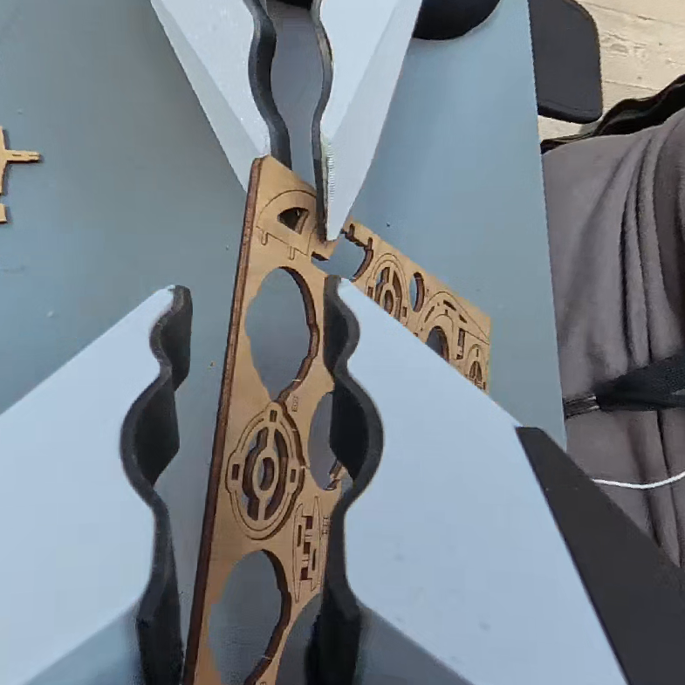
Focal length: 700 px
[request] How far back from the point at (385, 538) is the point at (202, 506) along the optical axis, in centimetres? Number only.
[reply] 14.9
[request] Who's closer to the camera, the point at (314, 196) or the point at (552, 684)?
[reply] point at (552, 684)
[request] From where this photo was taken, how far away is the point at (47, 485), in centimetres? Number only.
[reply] 8.2
